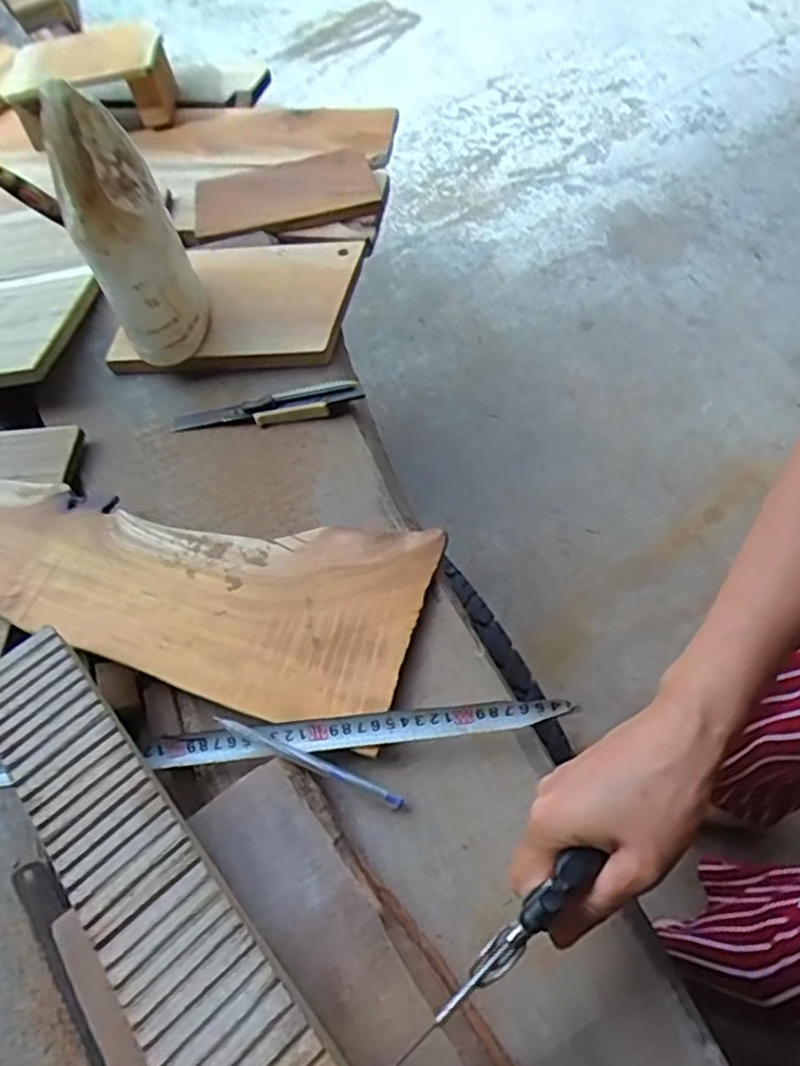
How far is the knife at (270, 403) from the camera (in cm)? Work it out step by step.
Edge pixels: (175, 431), (362, 389)
Physical size across the view ≈ 18.4 cm
Apparent size = √((362 - 175)² + (431 - 389)²) = 192 px
Focal length ≈ 680 px
Depth = focal length × physical size / apparent size = 680 × 18.4 / 192 = 65.2 cm
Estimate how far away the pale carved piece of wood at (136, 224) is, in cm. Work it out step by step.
Edge pixels: (54, 80), (184, 363)
Physical size across the view ≈ 28.1 cm
Apparent size = √((184 - 54)² + (363 - 80)²) = 311 px
Depth = focal length × physical size / apparent size = 680 × 28.1 / 311 = 61.4 cm
